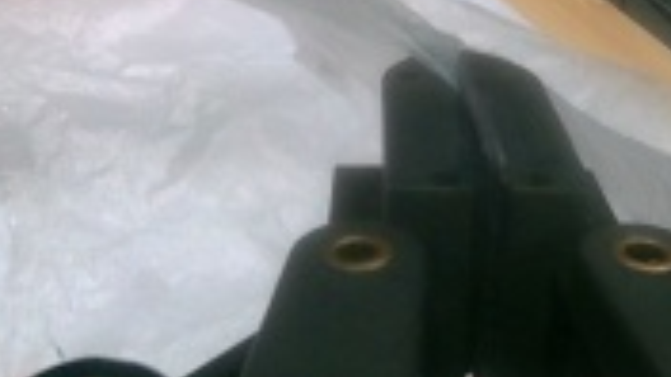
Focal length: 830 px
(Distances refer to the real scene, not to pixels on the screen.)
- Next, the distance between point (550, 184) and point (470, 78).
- 3 centimeters.
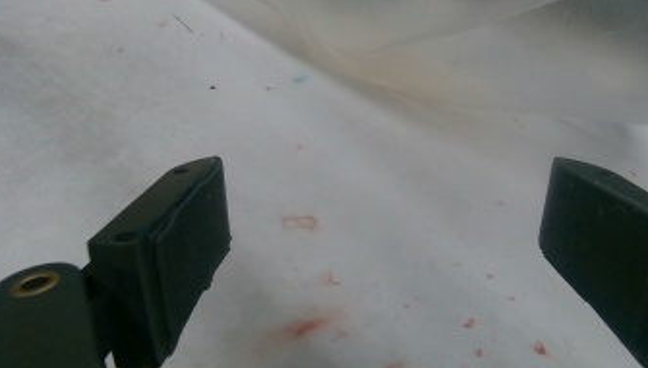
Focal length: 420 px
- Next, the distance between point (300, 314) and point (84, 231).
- 8 centimeters.
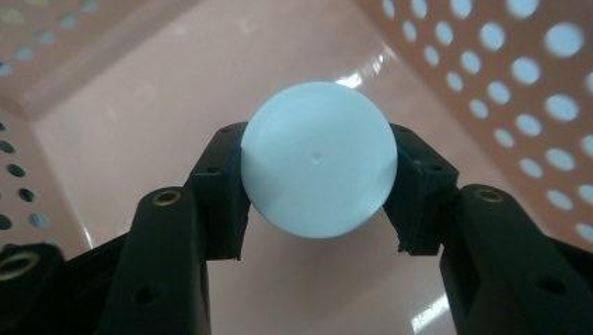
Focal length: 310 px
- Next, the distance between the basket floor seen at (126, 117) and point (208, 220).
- 13 centimeters.
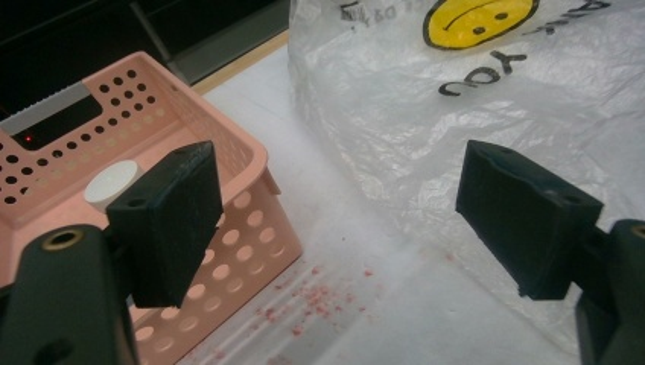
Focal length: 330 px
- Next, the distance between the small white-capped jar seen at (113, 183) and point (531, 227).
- 24 centimeters.
